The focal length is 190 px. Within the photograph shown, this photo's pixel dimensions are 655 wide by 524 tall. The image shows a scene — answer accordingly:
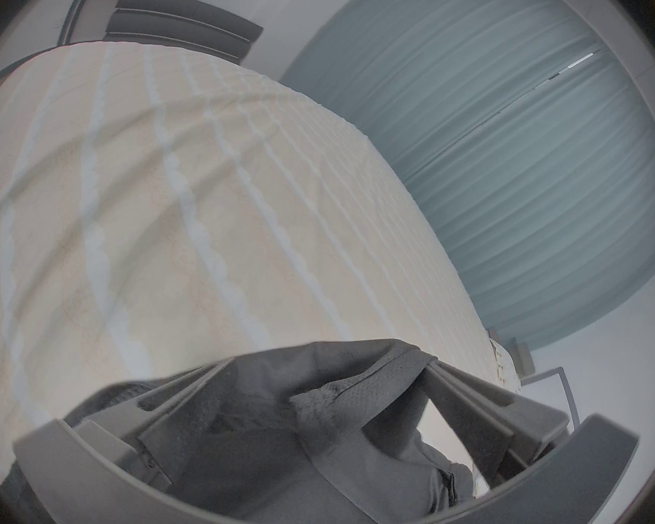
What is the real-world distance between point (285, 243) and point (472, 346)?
2.416 ft

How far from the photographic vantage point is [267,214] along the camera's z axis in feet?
0.628

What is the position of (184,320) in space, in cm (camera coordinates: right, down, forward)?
(-8.9, 3.6, 10.1)

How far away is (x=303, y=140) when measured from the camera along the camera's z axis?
1.151 feet

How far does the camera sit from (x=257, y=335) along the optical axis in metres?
0.130

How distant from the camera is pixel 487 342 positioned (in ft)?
2.760

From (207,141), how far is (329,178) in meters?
0.213

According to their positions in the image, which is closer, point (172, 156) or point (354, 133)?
point (172, 156)

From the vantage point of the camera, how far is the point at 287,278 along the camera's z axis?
0.172 m

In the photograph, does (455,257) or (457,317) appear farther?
(455,257)

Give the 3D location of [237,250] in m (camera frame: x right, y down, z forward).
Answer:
(-0.074, -0.010, 0.151)

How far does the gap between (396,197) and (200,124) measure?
626 millimetres

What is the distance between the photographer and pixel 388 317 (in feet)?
0.811

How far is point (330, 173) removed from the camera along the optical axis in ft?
1.151

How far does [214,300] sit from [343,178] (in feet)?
1.123

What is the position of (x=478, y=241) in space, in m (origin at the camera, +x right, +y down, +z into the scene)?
(1.028, -0.145, 1.118)

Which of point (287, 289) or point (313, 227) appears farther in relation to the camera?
point (313, 227)

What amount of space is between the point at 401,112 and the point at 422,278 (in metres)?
1.341

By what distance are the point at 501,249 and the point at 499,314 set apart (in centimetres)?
51.0

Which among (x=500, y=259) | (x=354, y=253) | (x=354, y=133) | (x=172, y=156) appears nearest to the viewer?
(x=172, y=156)

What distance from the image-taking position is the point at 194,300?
11.1 centimetres

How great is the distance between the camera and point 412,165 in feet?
3.975

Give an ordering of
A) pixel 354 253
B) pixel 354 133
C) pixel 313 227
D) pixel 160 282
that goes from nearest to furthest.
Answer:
pixel 160 282 < pixel 313 227 < pixel 354 253 < pixel 354 133
